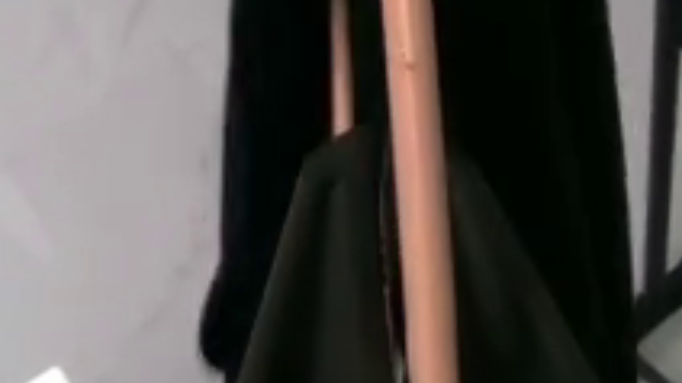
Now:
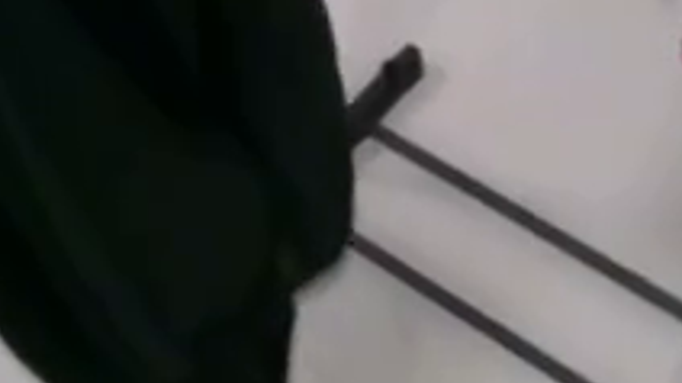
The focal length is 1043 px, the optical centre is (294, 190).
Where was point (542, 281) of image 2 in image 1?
out of view
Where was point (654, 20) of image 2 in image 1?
out of view
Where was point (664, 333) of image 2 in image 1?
out of view
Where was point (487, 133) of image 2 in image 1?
out of view
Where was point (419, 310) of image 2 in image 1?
out of view
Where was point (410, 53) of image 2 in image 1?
out of view
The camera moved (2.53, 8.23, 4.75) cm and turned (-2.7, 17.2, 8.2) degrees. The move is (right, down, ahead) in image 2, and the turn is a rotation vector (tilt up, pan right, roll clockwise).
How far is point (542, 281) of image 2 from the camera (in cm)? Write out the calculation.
In image 1: out of view, so can't triangulate
Depth ≈ 119.7 cm
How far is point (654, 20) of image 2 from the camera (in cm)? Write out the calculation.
In image 1: out of view, so can't triangulate
Depth ≈ 140.1 cm
